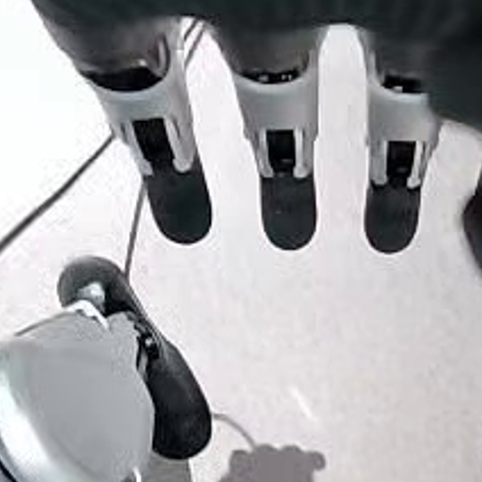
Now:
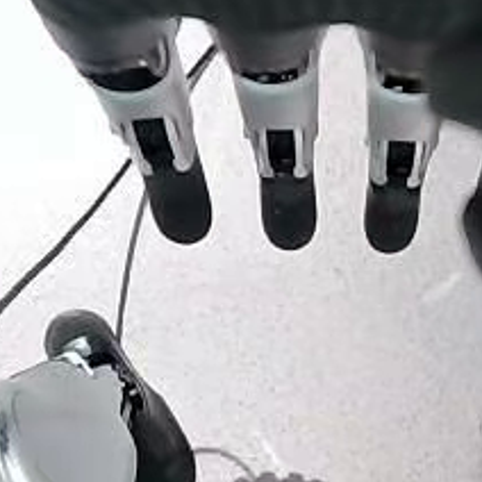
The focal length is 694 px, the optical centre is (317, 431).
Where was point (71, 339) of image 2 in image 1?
[85, 285]
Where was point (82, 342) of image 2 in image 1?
[97, 288]
